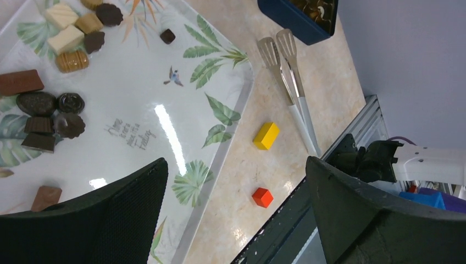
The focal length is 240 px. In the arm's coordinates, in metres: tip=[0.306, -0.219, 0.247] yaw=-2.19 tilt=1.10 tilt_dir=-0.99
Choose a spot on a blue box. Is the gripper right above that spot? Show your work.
Blue box: at (280, 10)
Going straight down, the gripper lands at: (144, 159)
Gap right in the picture ≈ 0.234 m
Gap up in the picture ≈ 0.291 m
Picture right, in the arm's axes = (cos(yaw), sin(yaw)) = (cos(-2.19), sin(-2.19)) = (-0.580, -0.814)
Picture up, in the arm's axes = (-sin(yaw), cos(yaw)) = (0.814, -0.580)
Move = gap right × picture right + gap up × picture up = 0.234 × (-0.580, -0.814) + 0.291 × (0.814, -0.580) = (0.101, -0.359) m
New position = tip + move = (0.306, -0.219) + (0.101, -0.359) = (0.407, -0.578) m
Distance to move = √(0.101² + (-0.359)²) = 0.373 m
Lined up (within 0.02 m)? 0.373 ≥ 0.02, so no
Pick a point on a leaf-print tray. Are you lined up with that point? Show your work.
Leaf-print tray: at (164, 92)
Going straight down, the gripper lands at: (144, 159)
Gap right in the picture ≈ 0.022 m
Gap up in the picture ≈ 0.099 m
Picture right, in the arm's axes = (cos(yaw), sin(yaw)) = (cos(-2.19), sin(-2.19)) = (-0.580, -0.814)
Picture up, in the arm's axes = (-sin(yaw), cos(yaw)) = (0.814, -0.580)
Move = gap right × picture right + gap up × picture up = 0.022 × (-0.580, -0.814) + 0.099 × (0.814, -0.580) = (0.068, -0.075) m
New position = tip + move = (0.306, -0.219) + (0.068, -0.075) = (0.374, -0.294) m
Distance to move = √(0.068² + (-0.075)²) = 0.101 m
Lined up (within 0.02 m)? 0.101 ≥ 0.02, so no
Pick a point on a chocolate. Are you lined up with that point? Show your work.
Chocolate: at (20, 82)
Going straight down, the gripper lands at: (144, 159)
Gap right in the picture ≈ -0.134 m
Gap up in the picture ≈ 0.079 m
Picture right, in the arm's axes = (cos(yaw), sin(yaw)) = (cos(-2.19), sin(-2.19)) = (-0.580, -0.814)
Picture up, in the arm's axes = (-sin(yaw), cos(yaw)) = (0.814, -0.580)
Move = gap right × picture right + gap up × picture up = -0.134 × (-0.580, -0.814) + 0.079 × (0.814, -0.580) = (0.142, 0.063) m
New position = tip + move = (0.306, -0.219) + (0.142, 0.063) = (0.448, -0.156) m
Distance to move = √(0.142² + 0.063²) = 0.155 m
Lined up (within 0.02 m)? 0.155 ≥ 0.02, so no
